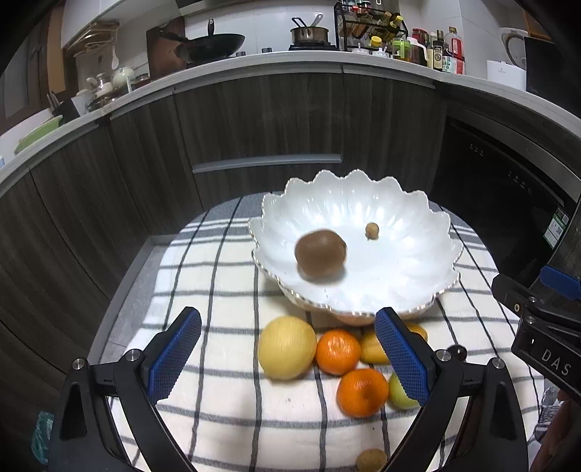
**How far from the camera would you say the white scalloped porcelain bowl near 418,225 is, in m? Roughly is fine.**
0.31 m

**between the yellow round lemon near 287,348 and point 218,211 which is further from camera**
point 218,211

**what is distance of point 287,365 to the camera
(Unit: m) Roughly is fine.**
0.18 m

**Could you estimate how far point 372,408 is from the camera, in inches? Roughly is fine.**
6 in

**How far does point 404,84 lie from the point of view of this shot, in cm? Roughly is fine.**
54 cm

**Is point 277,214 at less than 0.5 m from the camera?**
yep

